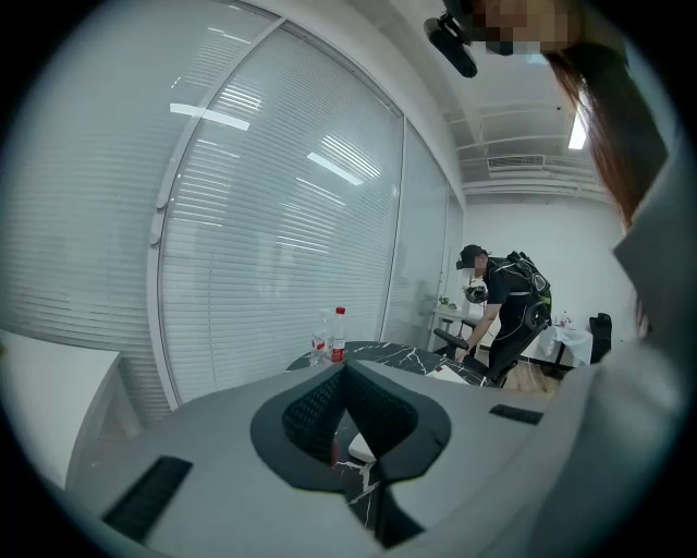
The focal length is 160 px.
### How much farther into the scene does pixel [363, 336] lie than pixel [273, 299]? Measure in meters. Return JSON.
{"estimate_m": 0.376}

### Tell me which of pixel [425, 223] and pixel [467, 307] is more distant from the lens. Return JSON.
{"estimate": "pixel [467, 307]"}

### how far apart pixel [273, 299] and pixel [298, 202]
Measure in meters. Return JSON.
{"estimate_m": 0.373}

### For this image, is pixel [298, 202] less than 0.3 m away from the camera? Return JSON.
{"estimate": false}

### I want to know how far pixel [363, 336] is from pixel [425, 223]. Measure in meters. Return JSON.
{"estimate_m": 1.042}

